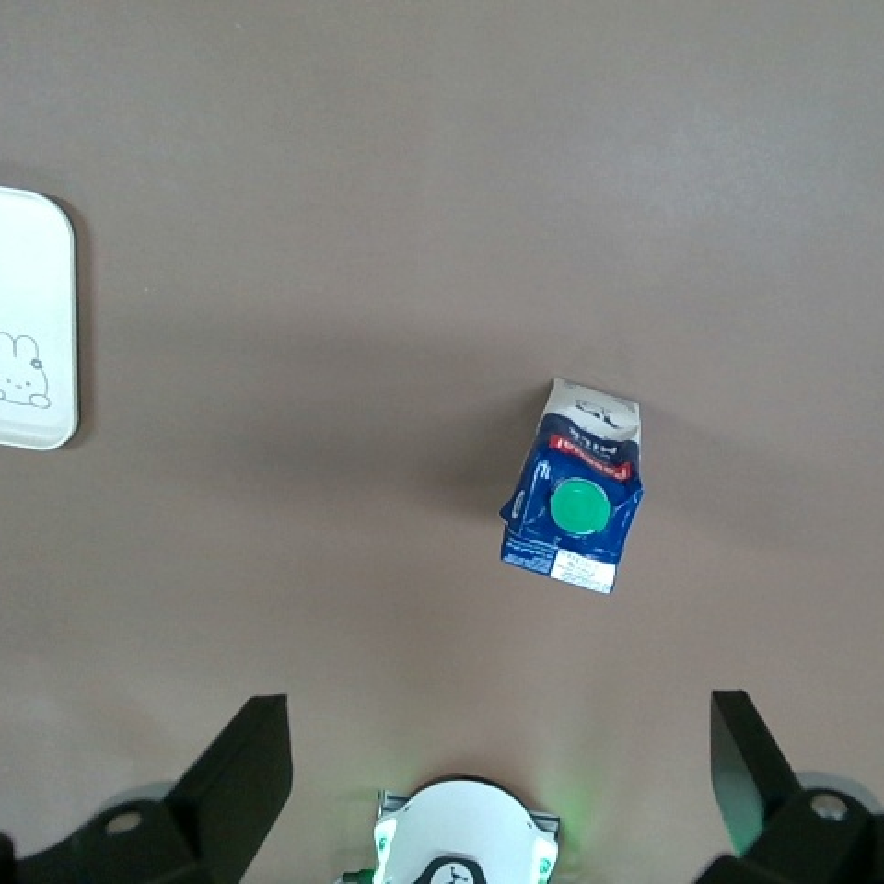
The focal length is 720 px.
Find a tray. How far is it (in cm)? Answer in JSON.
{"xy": [11, 314], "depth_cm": 60.5}
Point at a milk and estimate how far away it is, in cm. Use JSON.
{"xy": [581, 494], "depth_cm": 41.5}
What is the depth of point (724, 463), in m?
0.61
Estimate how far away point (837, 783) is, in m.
0.70
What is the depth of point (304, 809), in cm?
73.8
